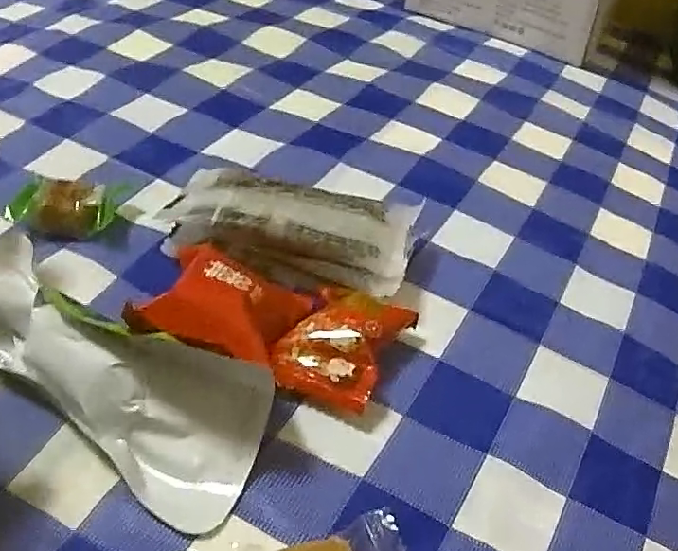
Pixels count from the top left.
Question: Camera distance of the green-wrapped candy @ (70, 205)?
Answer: 24.4 cm.

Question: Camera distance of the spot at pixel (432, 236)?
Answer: 27.6 cm.

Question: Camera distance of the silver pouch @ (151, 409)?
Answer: 17.9 cm.

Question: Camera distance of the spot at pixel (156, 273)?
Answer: 24.0 cm.

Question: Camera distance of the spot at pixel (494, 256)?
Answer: 27.2 cm.

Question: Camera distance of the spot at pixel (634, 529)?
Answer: 18.4 cm.

